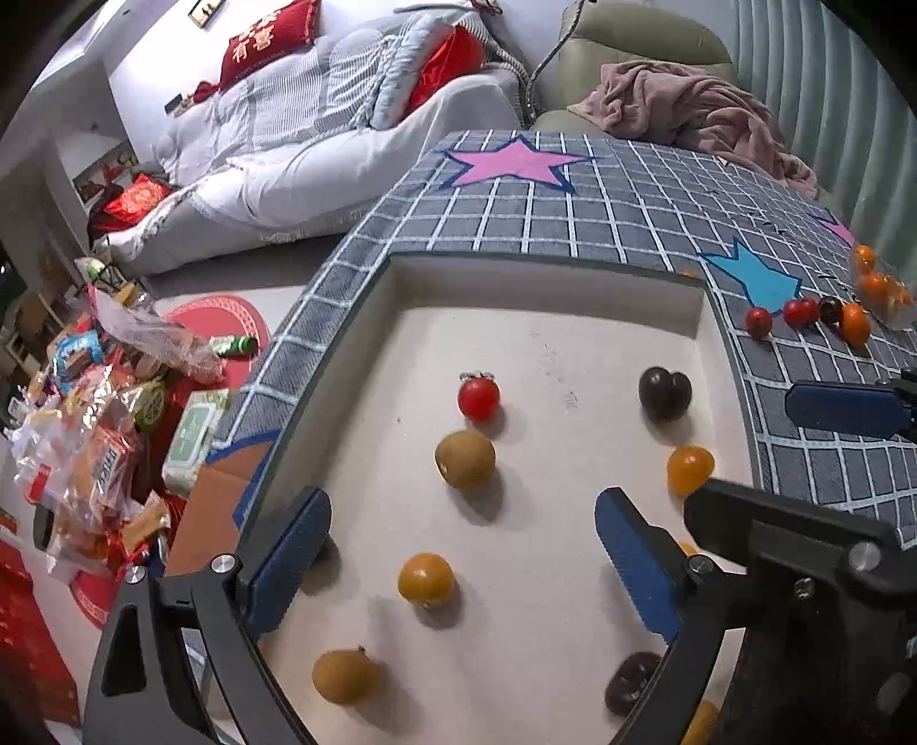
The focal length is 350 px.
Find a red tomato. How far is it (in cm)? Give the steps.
Location: (479, 394)
Endpoints: (478, 376), (478, 422)
Apparent span = 422 - 376 = 46 px
Actual span: about 2.1 cm
Distance = focal length * actual span / apparent span = 350 * 2.1 / 46 = 16.0 cm
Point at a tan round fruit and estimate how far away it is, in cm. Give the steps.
Location: (466, 456)
Endpoints: (458, 431), (474, 488)
Apparent span = sqrt((474 - 458)^2 + (488 - 431)^2) = 59 px
Actual span: about 2.4 cm
Distance = focal length * actual span / apparent span = 350 * 2.4 / 59 = 14.2 cm
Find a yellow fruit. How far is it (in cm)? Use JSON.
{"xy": [424, 580], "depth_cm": 11.5}
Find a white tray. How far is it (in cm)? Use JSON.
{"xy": [517, 661], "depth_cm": 10.8}
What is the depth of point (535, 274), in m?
0.203
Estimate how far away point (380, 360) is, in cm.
20.5
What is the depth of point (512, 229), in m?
0.278
